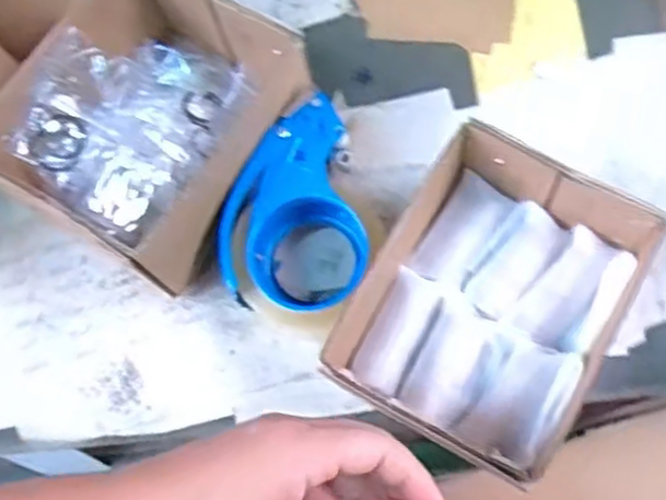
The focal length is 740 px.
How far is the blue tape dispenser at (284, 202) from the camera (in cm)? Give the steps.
Edges: (313, 91), (313, 311)
Actual size ≈ 15.5 cm
Size in pixels = 311 − 91 = 220 px
Depth = focal length × actual size / size in pixels = 740 × 15.5 / 220 = 52.1 cm
